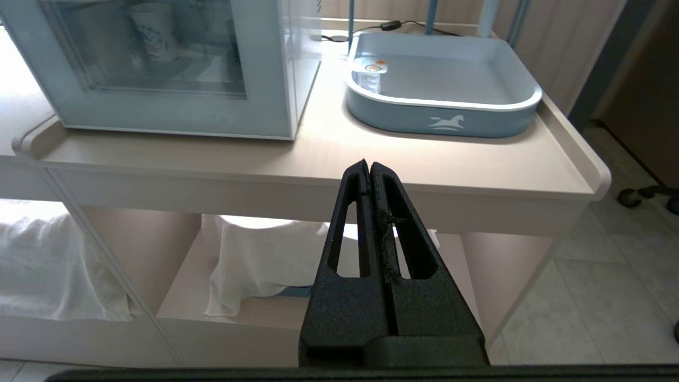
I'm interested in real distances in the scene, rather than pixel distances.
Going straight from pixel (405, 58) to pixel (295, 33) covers 39 cm.
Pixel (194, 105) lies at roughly 51 cm from the camera.
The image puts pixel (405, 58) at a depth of 80 cm.
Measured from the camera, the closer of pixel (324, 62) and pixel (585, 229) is pixel (324, 62).
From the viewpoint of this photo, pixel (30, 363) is 113 cm away.
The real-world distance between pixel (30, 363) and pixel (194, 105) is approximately 124 cm.
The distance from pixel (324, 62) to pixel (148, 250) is 60 cm.
